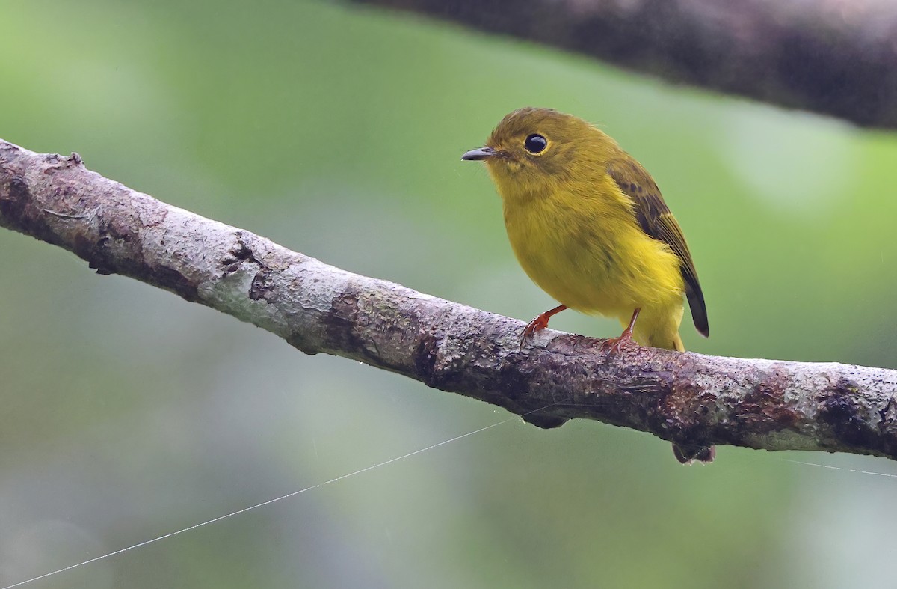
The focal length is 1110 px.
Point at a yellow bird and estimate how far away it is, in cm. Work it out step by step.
Pixel: (593, 229)
Endpoints: (507, 116), (711, 458)
Size in pixels = √((711 - 507)² + (458 - 116)²) = 398 px
Actual size ≈ 10.5 cm
Depth = focal length × actual size / size in pixels = 1110 × 10.5 / 398 = 29.3 cm
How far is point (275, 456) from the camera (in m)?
0.257
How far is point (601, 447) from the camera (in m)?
0.248
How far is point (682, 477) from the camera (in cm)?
24.7
